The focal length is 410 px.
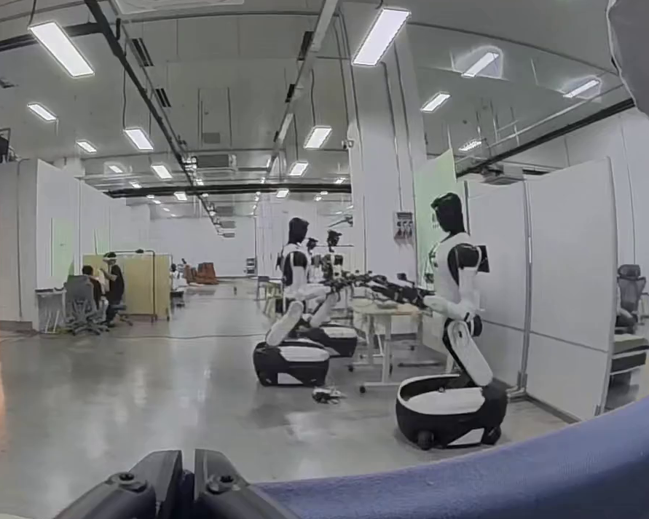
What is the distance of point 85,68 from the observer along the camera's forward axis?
3714 millimetres

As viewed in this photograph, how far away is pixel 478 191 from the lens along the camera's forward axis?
4095 millimetres

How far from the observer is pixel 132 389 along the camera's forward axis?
11.484 feet

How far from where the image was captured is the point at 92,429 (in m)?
2.426

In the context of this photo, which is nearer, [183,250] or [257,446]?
[257,446]

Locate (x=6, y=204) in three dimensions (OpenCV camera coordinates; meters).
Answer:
(-5.339, -1.052, 5.542)

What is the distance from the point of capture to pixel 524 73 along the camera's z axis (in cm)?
766.1

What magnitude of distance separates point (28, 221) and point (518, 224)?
22.783 feet

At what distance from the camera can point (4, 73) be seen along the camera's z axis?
5.809m

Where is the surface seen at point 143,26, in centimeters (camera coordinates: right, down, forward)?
(-274.1, -401.5, 578.6)

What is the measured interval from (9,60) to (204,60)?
12.127ft

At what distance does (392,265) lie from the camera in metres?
6.138

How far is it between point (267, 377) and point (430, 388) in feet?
5.361

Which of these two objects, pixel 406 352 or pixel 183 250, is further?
pixel 183 250

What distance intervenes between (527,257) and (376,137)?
11.486 feet

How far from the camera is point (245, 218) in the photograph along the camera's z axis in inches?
322.12

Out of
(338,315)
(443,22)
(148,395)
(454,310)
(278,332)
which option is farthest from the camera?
(443,22)

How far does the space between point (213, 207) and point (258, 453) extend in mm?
6351

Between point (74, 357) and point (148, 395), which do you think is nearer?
point (148, 395)

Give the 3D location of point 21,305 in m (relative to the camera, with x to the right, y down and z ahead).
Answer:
(-5.030, 0.769, 5.592)

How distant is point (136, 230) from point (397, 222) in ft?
16.914

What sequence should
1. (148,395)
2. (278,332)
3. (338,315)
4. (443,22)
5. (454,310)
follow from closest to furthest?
(454,310) < (148,395) < (278,332) < (338,315) < (443,22)

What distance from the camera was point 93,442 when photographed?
2236 mm
